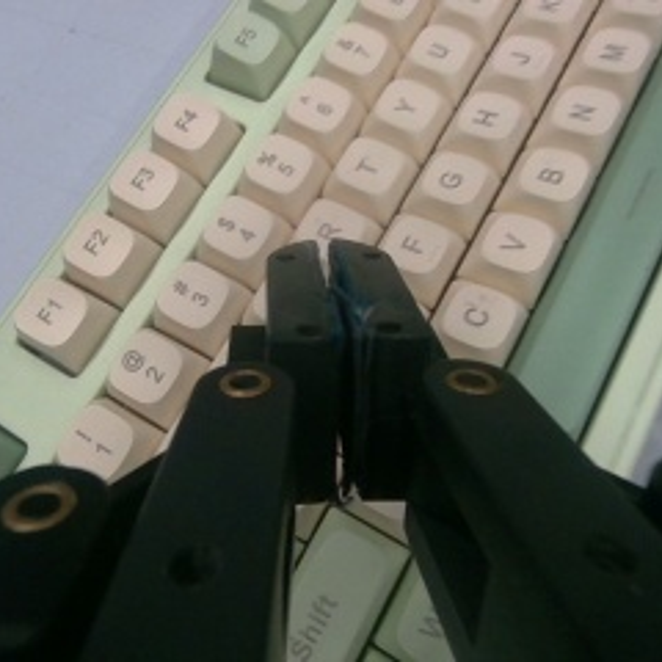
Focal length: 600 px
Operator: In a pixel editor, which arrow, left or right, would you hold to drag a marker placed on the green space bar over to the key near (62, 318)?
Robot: left
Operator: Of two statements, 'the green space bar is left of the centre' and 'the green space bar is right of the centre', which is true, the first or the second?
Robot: the second
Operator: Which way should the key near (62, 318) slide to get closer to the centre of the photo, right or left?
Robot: right
